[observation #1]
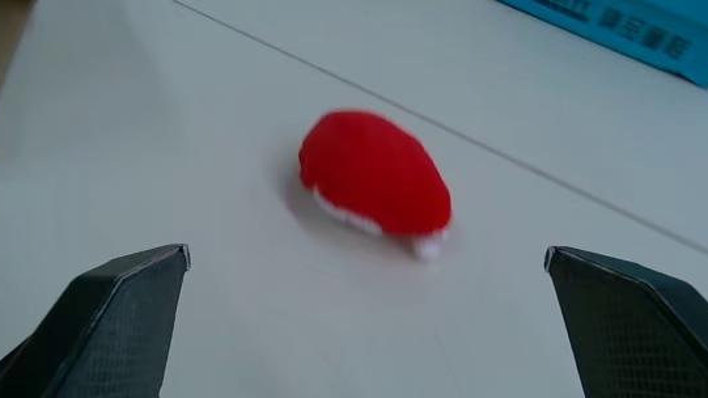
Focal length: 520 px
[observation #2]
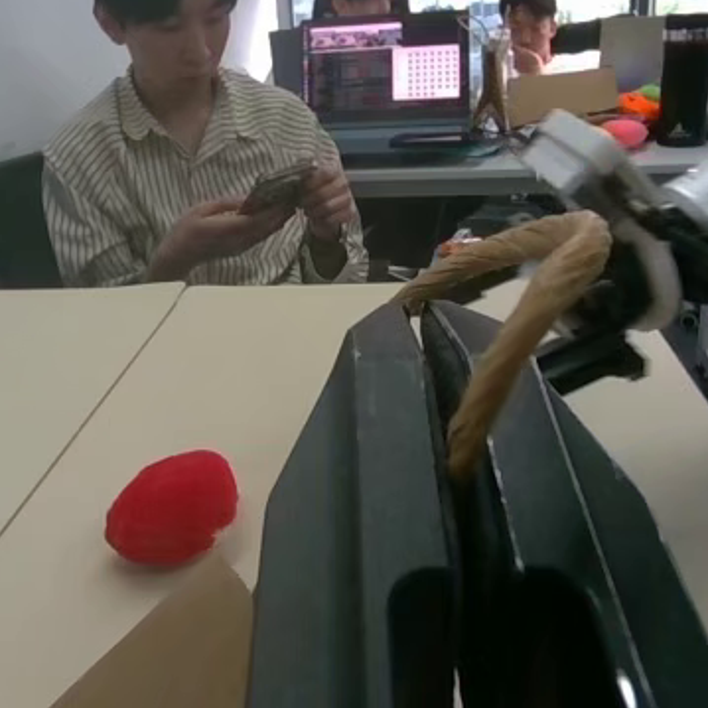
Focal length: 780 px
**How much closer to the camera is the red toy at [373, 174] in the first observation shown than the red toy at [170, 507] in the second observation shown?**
208 millimetres

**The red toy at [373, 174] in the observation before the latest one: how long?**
68 millimetres

